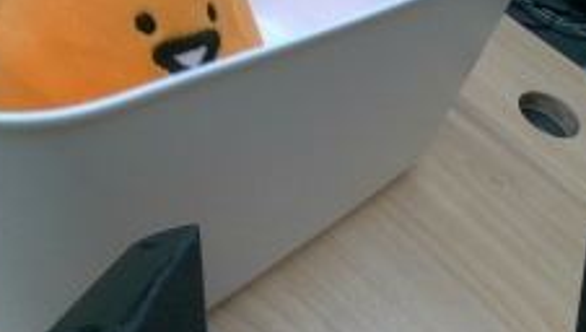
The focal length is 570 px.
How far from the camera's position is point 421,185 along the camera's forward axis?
327mm

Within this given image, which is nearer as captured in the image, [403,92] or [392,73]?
[392,73]

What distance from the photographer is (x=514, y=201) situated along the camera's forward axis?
1.094ft

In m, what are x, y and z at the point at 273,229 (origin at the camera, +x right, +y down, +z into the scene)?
(-0.007, 0.025, 0.225)

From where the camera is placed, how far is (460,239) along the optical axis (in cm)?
30.4

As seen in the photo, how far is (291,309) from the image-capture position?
0.257 meters

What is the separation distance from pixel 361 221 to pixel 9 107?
0.610 feet

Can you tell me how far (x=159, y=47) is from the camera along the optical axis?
0.169m

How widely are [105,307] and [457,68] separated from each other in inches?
8.33

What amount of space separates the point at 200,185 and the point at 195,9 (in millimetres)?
56

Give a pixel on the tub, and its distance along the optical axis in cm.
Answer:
(250, 141), 16.1 cm

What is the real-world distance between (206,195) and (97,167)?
0.045 meters

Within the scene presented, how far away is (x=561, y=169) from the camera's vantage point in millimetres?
362

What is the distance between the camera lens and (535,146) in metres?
0.372

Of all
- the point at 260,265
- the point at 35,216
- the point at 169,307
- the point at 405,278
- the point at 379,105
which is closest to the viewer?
the point at 169,307

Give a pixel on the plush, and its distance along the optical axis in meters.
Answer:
(89, 3), 0.160 meters

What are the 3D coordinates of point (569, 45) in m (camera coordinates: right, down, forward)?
(0.860, -0.376, 1.719)

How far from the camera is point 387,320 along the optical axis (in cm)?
26.2

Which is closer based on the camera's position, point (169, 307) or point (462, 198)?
point (169, 307)
